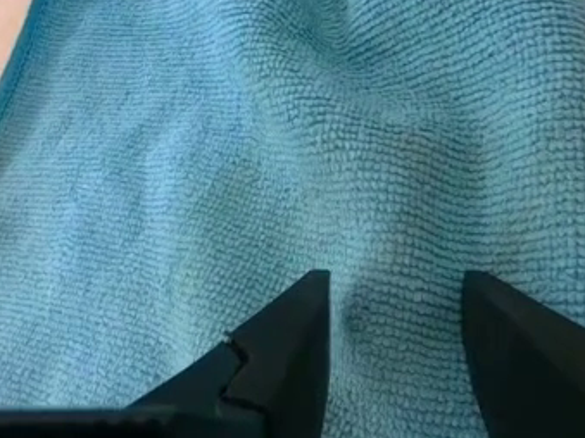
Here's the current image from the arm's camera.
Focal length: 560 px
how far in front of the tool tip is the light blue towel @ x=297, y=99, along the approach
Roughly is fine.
4 centimetres.
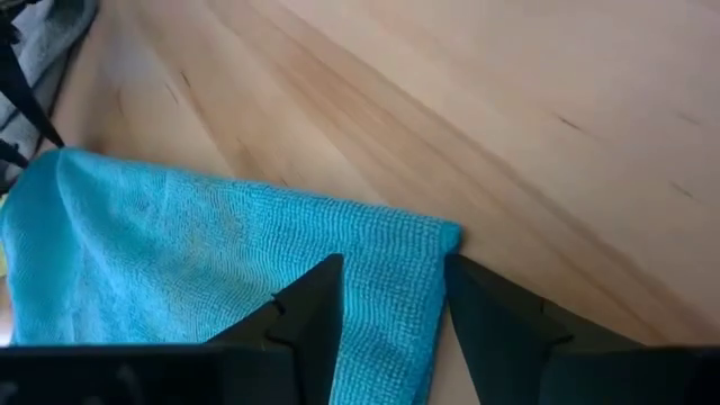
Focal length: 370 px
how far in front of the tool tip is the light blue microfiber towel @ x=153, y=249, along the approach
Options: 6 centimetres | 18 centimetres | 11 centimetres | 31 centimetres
6 centimetres
